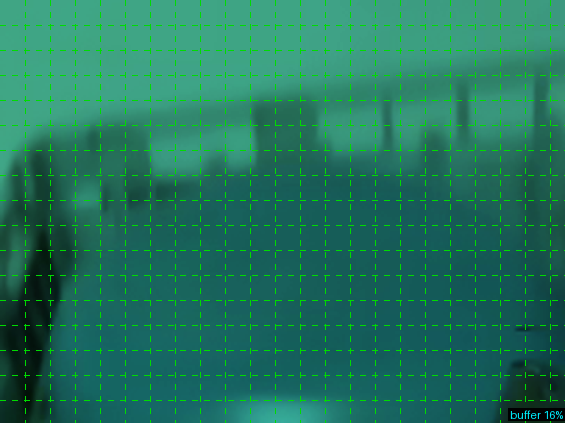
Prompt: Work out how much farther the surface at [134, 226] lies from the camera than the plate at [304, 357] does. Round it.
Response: 0.08 m

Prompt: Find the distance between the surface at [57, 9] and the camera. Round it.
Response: 0.57 m

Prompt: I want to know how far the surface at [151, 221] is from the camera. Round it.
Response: 0.38 m

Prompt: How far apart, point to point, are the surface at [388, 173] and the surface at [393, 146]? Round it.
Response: 0.14 m

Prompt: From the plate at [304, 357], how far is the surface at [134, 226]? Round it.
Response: 0.11 m

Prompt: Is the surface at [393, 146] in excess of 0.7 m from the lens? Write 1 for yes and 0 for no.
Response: 0

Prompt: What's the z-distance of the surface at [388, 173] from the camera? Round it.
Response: 0.39 m

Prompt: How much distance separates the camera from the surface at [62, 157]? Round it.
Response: 0.52 m

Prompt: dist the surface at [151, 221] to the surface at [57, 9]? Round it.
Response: 0.25 m

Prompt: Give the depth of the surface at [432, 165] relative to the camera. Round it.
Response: 0.53 m

